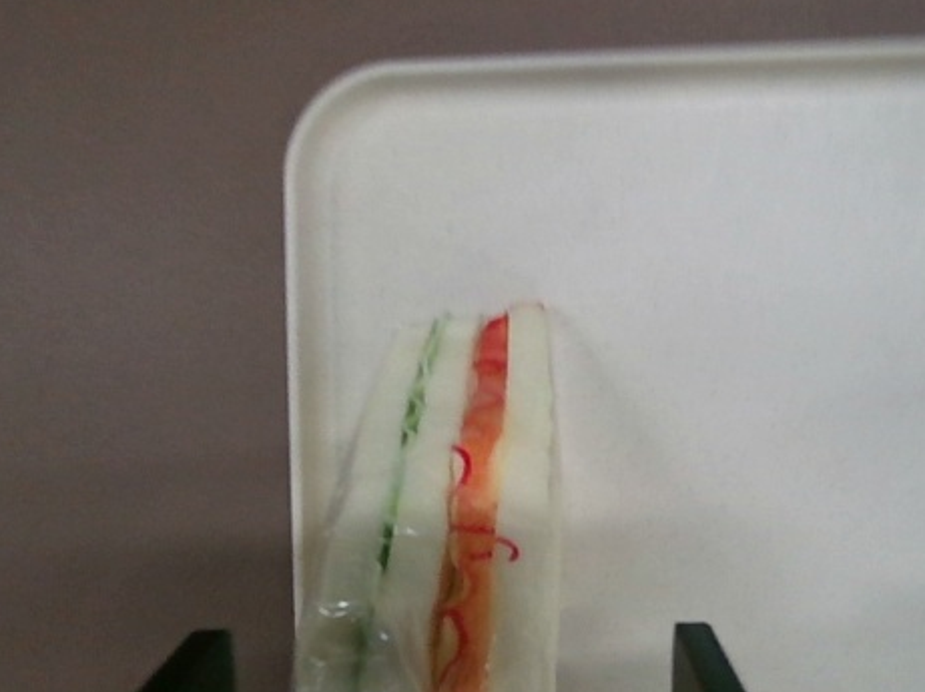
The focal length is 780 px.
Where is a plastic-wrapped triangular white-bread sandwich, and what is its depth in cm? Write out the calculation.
Location: (436, 584)
Endpoints: (313, 569), (559, 579)
Size in the image = sqrt((559 - 313)**2 + (579 - 569)**2) = 246 px
Real size ~ 5.7 cm
Distance = focal length * real size / size in the image = 780 * 5.7 / 246 = 18.1 cm
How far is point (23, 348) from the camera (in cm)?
25.2
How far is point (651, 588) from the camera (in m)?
0.24
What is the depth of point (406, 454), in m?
0.20
